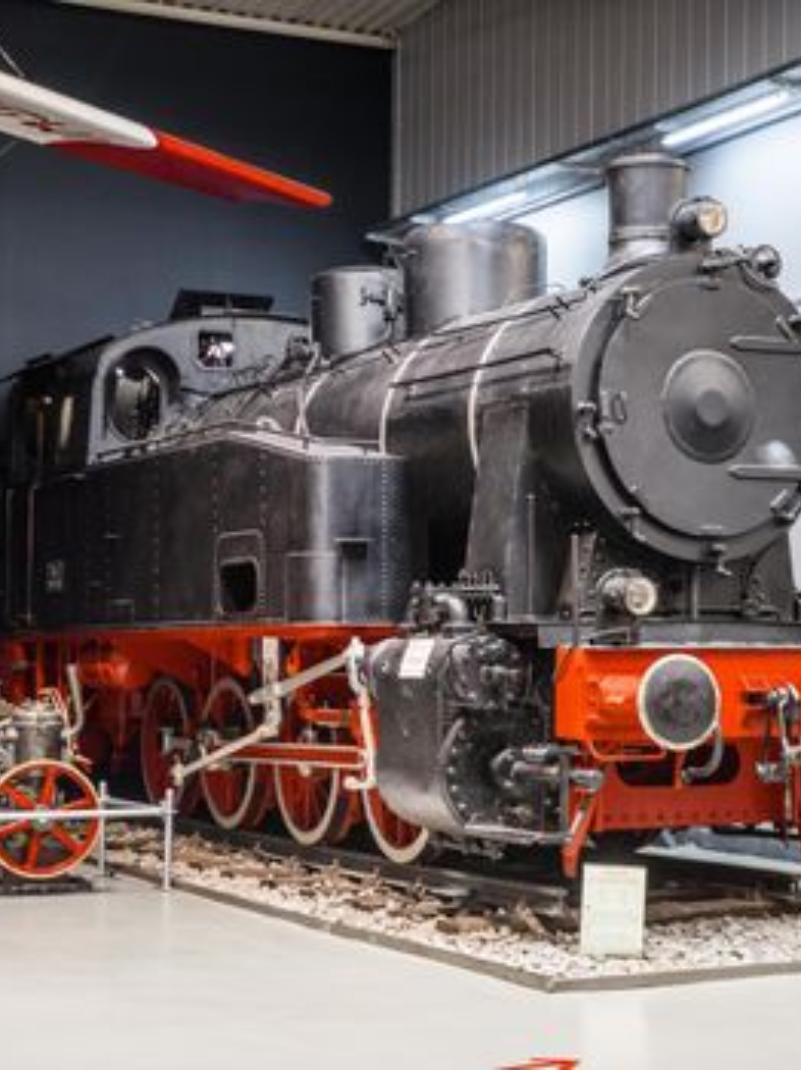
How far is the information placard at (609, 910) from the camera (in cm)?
663.7
